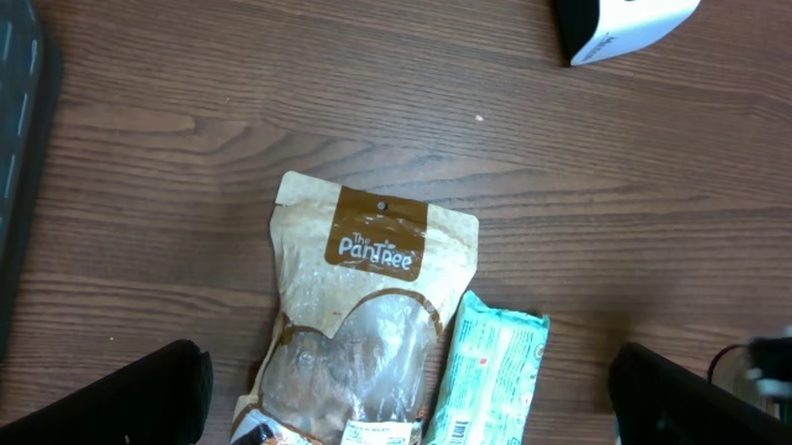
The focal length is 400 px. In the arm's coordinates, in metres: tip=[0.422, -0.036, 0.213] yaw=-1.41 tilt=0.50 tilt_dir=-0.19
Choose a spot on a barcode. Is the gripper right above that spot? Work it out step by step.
Barcode: at (460, 425)
Going straight down, the gripper lands at: (346, 274)
Error right in the picture: about 0.088 m
Error up in the picture: about -0.118 m
Picture right, in the arm's axes = (cos(yaw), sin(yaw)) = (cos(-1.41), sin(-1.41)) = (0.160, -0.987)
Picture up, in the arm's axes = (-sin(yaw), cos(yaw)) = (0.987, 0.160)
Move = error right * picture right + error up * picture up = 0.088 * (0.160, -0.987) + (-0.118) * (0.987, 0.160) = (-0.102, -0.106) m
Target = tip + move = (0.422, -0.036) + (-0.102, -0.106) = (0.320, -0.142) m
Length of the move = sqrt((-0.102)^2 + (-0.106)^2) = 0.147 m
Lined up (within 0.02 m)? 0.147 >= 0.02, so no
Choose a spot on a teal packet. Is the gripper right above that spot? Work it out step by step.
Teal packet: at (499, 340)
Going straight down, the gripper lands at: (346, 274)
Error right in the picture: about 0.116 m
Error up in the picture: about -0.052 m
Picture right, in the arm's axes = (cos(yaw), sin(yaw)) = (cos(-1.41), sin(-1.41)) = (0.160, -0.987)
Picture up, in the arm's axes = (-sin(yaw), cos(yaw)) = (0.987, 0.160)
Move = error right * picture right + error up * picture up = 0.116 * (0.160, -0.987) + (-0.052) * (0.987, 0.160) = (-0.033, -0.123) m
Target = tip + move = (0.422, -0.036) + (-0.033, -0.123) = (0.389, -0.159) m
Length of the move = sqrt((-0.033)^2 + (-0.123)^2) = 0.127 m
Lined up (within 0.02 m)? 0.127 >= 0.02, so no
